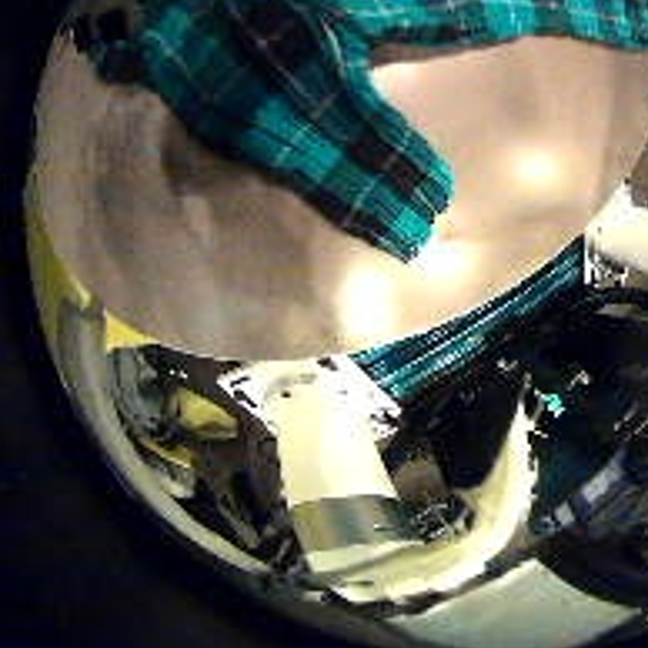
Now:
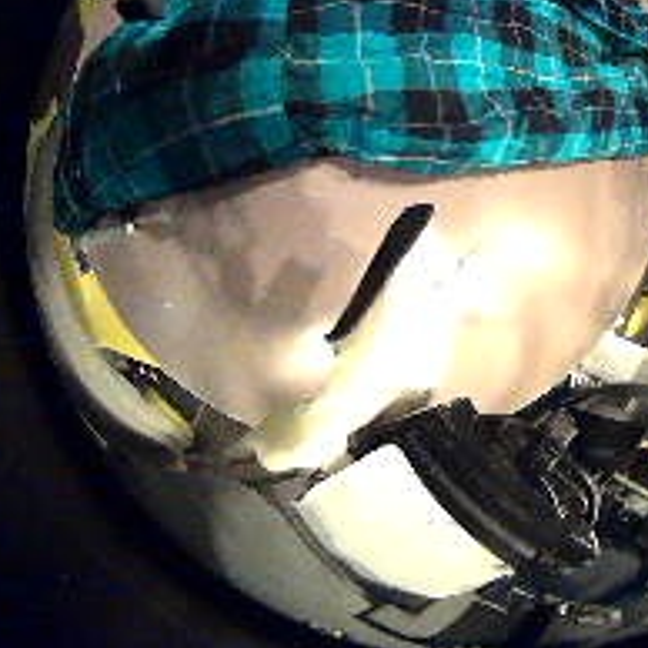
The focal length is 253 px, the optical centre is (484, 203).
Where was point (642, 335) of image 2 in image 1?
out of view
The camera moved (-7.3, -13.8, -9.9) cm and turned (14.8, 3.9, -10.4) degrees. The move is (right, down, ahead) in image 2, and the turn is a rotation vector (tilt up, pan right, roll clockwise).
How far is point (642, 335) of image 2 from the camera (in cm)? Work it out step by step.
Same point in image 1: out of view, so can't triangulate
Estimated depth: about 275.1 cm
